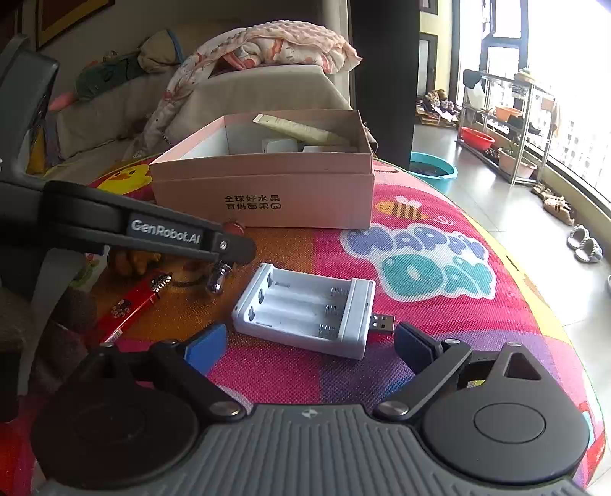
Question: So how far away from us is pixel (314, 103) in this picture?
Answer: 45.5 cm

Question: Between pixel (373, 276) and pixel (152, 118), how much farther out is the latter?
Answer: 30.6 cm

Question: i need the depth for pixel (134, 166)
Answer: 42.8 cm

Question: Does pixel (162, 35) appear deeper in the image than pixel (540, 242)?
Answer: nope

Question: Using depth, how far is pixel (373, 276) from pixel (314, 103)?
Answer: 38.7 cm

